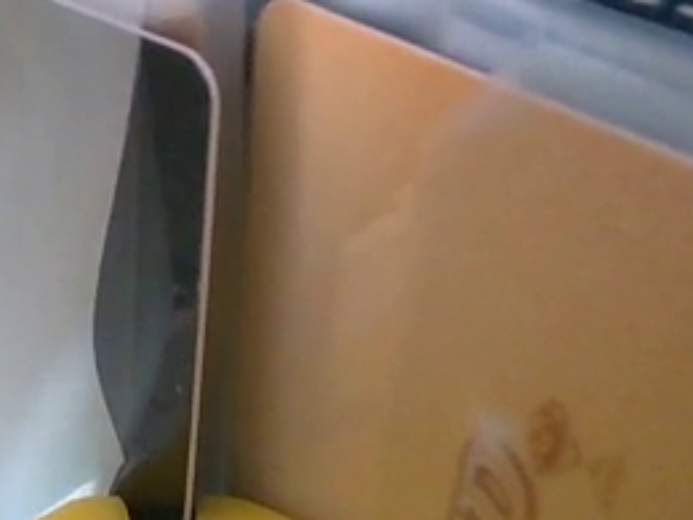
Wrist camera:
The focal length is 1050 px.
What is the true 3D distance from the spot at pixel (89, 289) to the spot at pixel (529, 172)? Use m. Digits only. 0.042
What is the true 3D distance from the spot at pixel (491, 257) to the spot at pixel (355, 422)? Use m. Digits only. 0.018
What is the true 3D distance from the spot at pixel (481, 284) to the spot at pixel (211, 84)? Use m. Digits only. 0.022
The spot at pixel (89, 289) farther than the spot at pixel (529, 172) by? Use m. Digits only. 0.025
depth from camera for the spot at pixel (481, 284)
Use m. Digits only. 0.068
